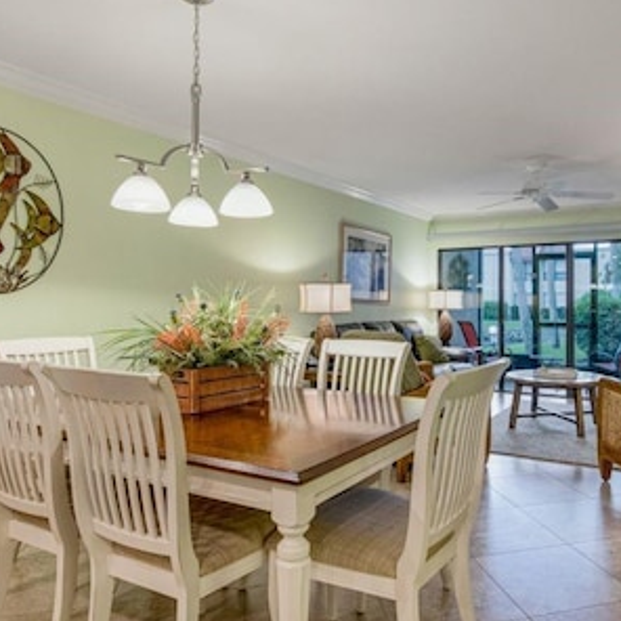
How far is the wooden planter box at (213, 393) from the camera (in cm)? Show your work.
Opposite edges: (175, 393), (268, 384)
Actual size ≈ 34.4 cm
Size in pixels = √((268 − 175)² + (393 − 384)²) = 93 px
Focal length ≈ 590 px
Distance = focal length × actual size / size in pixels = 590 × 34.4 / 93 = 218.2 cm
